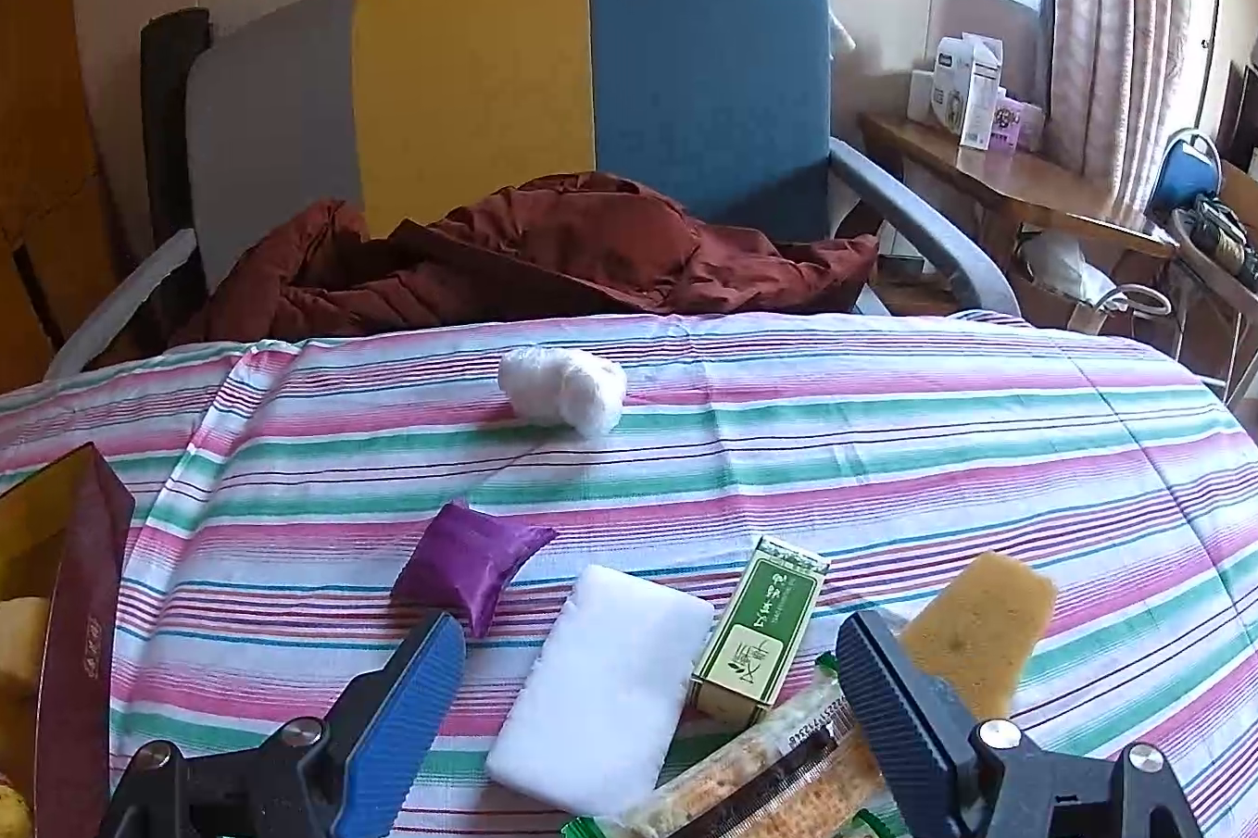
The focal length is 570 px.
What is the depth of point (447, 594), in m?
0.215
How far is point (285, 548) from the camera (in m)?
0.247
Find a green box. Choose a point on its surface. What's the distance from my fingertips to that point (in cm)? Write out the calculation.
Where the fingertips would meet: pixel (653, 614), depth ~ 12.9 cm
Green box: pixel (755, 628), depth ~ 19.9 cm
Forward = object depth - fingertip depth = 19.9 - 12.9 = 7.0 cm
Right of the fingertips ~ 3.8 cm
Down from the fingertips ~ 2.6 cm
Total distance = sqrt(forward**2 + right**2 + down**2) = sqrt(7.0**2 + 3.8**2 + 2.6**2) = 8.4 cm
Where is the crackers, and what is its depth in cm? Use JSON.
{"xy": [755, 794], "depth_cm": 15.7}
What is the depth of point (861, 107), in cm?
99.4
